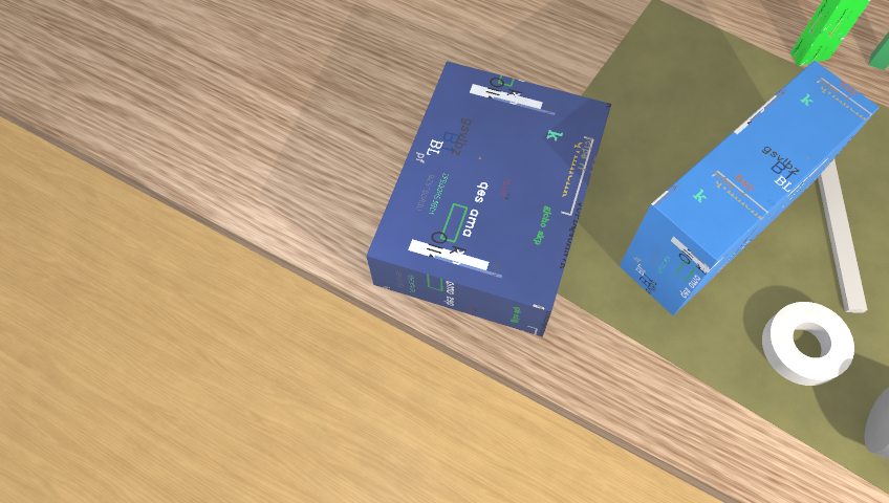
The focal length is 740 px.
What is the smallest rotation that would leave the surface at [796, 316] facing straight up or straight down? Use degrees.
approx. 0°
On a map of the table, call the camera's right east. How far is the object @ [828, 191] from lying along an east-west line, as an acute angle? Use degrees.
approx. 88°
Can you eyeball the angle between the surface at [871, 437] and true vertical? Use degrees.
approx. 0°
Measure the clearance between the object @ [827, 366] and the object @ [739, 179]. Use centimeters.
approx. 6.0 centimeters
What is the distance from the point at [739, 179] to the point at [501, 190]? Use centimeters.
approx. 19.2 centimeters
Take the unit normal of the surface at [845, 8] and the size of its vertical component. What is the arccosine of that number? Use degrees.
approx. 90°
